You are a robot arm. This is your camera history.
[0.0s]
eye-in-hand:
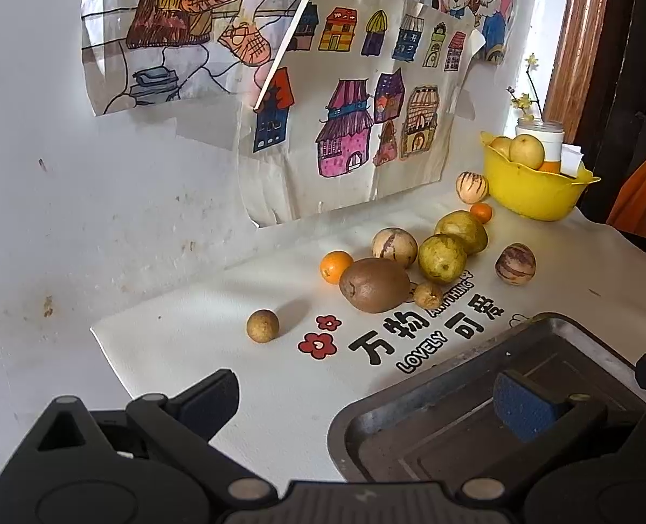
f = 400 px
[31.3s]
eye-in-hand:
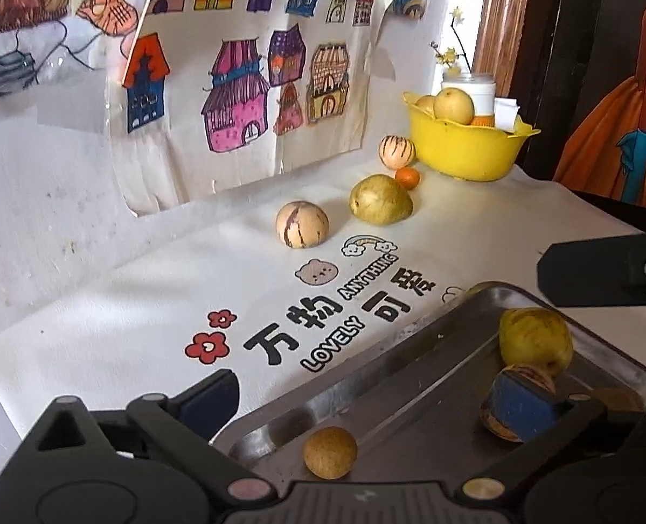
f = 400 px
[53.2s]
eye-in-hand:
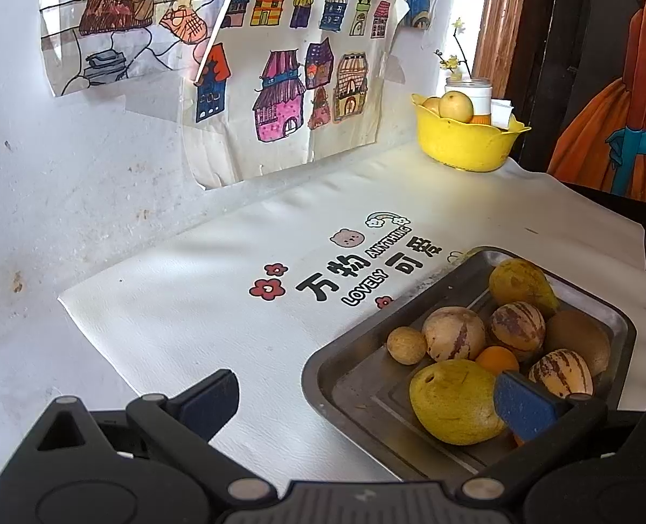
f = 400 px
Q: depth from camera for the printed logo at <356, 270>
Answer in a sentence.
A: I'd estimate 394 mm.
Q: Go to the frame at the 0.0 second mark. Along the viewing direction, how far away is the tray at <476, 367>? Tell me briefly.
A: 306 mm or so.
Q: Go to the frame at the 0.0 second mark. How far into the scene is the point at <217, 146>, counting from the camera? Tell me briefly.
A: Roughly 341 mm from the viewpoint.
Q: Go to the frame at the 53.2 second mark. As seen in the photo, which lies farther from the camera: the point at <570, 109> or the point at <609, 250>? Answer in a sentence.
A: I'd go with the point at <570, 109>.
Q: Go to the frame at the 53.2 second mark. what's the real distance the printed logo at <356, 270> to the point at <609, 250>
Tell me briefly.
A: Best guess: 398 mm.
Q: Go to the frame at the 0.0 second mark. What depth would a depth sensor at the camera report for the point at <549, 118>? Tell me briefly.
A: 638 mm.
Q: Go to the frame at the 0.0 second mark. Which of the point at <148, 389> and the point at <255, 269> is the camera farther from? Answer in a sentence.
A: My answer is the point at <255, 269>.
